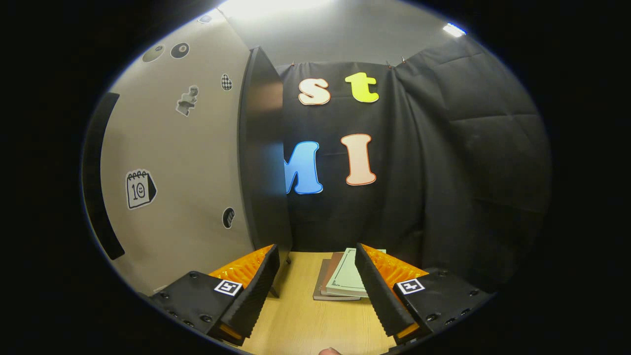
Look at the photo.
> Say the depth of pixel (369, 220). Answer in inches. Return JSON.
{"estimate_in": 31.5}
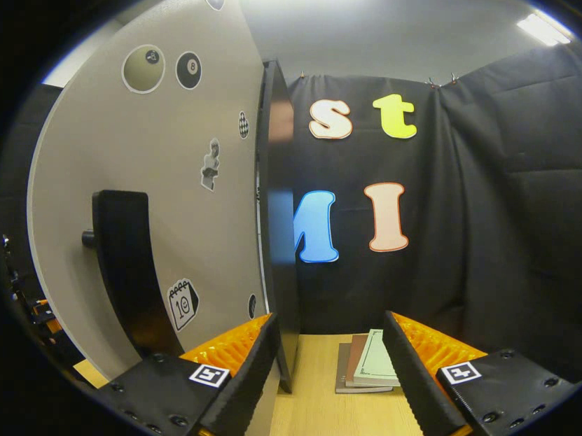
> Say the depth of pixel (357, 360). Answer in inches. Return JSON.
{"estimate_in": 20.4}
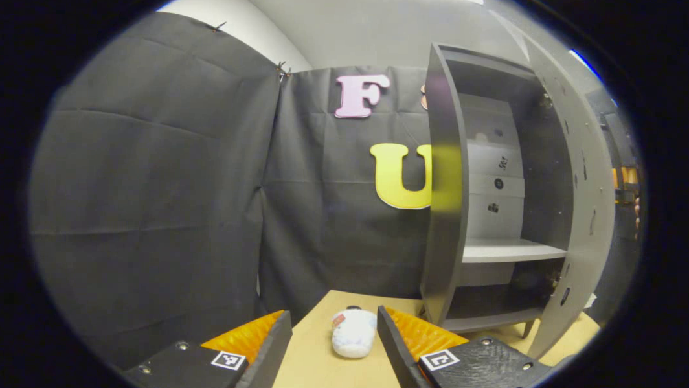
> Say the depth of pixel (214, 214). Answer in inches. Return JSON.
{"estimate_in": 25.7}
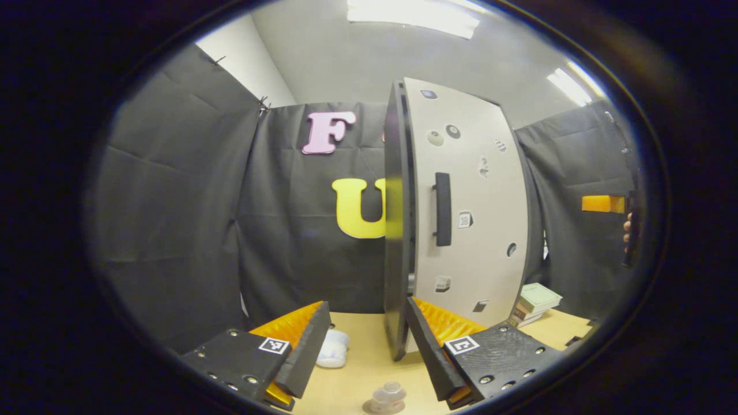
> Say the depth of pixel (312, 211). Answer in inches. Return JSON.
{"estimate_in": 31.9}
